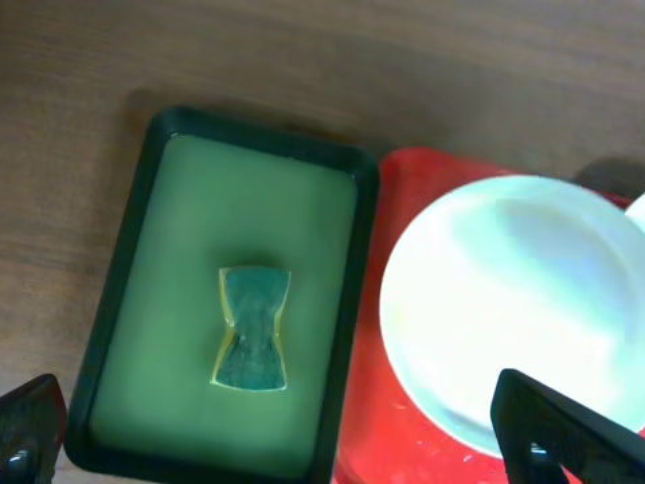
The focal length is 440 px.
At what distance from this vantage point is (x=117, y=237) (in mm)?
311

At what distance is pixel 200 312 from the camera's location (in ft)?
1.11

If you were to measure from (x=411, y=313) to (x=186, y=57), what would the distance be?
297 mm

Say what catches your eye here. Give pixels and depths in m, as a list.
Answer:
- gripped plate (524, 311): 0.299 m
- sponge (251, 330): 0.324 m
- red tray (368, 404): 0.356 m
- green tray (113, 324): 0.319 m

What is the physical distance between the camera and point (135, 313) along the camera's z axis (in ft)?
1.08

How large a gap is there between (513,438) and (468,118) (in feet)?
1.29

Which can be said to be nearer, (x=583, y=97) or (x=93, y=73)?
(x=93, y=73)

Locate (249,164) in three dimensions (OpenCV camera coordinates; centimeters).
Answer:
(-6.4, -6.6, 37.2)

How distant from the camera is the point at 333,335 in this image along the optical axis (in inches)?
14.13

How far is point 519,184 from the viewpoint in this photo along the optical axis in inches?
11.75

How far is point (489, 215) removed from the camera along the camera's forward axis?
294 mm

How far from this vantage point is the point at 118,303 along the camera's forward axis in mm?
323

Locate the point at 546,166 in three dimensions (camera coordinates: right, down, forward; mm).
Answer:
(216, -74, 443)

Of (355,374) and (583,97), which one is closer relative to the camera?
(355,374)

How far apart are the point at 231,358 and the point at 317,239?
0.399 feet

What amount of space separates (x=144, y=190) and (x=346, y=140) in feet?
0.60

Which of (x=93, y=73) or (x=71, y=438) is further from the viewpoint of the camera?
(x=93, y=73)

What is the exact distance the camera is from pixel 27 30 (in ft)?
1.18
